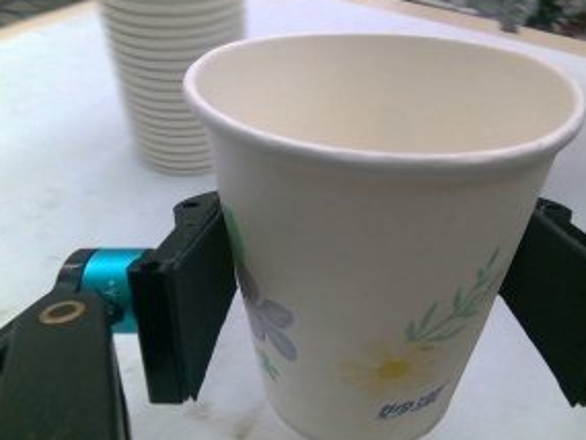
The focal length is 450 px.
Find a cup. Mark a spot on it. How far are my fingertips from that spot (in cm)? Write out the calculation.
Where the fingertips would meet: at (365, 247), depth: about 11.4 cm
Cup: at (389, 136), depth: about 10.9 cm
Forward = object depth - fingertip depth = 10.9 - 11.4 = -0.5 cm
Right of the fingertips: about 0.6 cm
Down from the fingertips: about -2.7 cm
Total distance = sqrt(forward^2 + right^2 + down^2) = sqrt((-0.5)^2 + 0.6^2 + (-2.7)^2) = 2.8 cm
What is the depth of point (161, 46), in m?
0.212
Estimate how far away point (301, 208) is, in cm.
6.4
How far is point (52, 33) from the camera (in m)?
0.398
